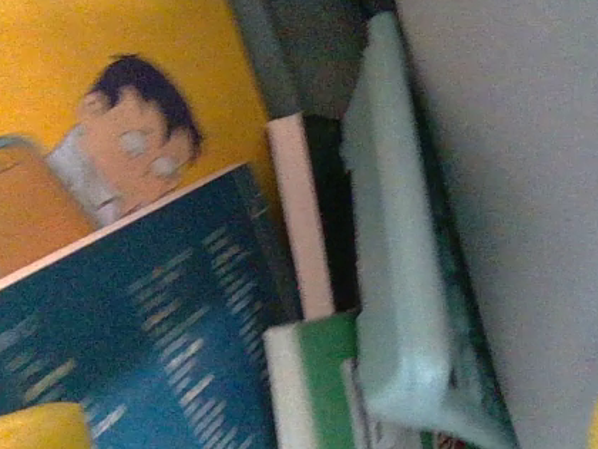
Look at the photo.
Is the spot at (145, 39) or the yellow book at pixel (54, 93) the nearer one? yellow book at pixel (54, 93)
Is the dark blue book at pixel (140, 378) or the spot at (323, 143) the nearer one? dark blue book at pixel (140, 378)
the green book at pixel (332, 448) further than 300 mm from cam no
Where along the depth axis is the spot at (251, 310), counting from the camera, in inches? 6.9
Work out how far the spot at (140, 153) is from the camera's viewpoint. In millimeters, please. 162
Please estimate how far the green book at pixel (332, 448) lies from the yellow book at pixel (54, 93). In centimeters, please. 12.4
